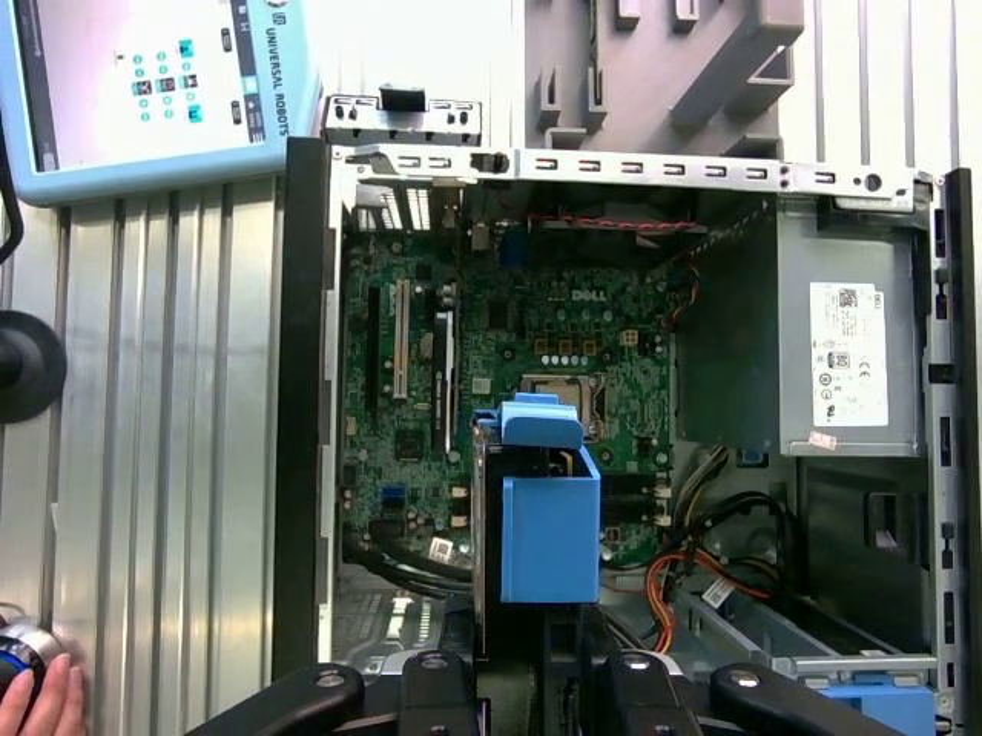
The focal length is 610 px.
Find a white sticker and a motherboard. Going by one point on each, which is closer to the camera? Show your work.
White sticker: pixel (847, 310), depth: about 32.8 cm
Motherboard: pixel (471, 330), depth: about 45.4 cm
Comparison: 32.8 < 45.4
Closer: white sticker
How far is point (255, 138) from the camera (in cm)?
43.4
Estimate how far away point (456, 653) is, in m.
0.112
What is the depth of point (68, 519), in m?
0.443
